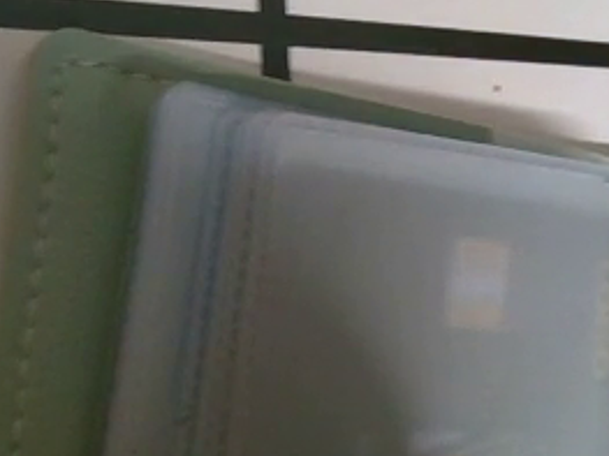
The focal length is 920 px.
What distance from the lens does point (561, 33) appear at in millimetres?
133

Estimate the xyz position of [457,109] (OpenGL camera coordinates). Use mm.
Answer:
(21, 16, -124)

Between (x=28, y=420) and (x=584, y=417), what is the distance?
0.224 feet

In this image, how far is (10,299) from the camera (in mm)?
96

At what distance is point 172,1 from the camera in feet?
0.353

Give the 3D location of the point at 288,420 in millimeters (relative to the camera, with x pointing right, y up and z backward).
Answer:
(-2, -21, -100)

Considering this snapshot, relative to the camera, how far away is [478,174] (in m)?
0.113

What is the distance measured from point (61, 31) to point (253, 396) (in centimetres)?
4.4

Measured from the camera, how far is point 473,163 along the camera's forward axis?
114 millimetres

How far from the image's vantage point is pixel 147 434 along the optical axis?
0.310ft

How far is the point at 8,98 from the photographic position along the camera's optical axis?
0.099 metres

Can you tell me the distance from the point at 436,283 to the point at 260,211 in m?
0.023

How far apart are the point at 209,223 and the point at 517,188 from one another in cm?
4.1

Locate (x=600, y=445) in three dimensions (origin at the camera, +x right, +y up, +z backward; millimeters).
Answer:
(39, -29, -119)

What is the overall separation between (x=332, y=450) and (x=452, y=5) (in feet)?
0.205

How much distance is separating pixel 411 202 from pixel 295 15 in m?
0.028

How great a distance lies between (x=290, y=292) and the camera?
3.97 inches

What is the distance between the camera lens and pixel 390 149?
108mm
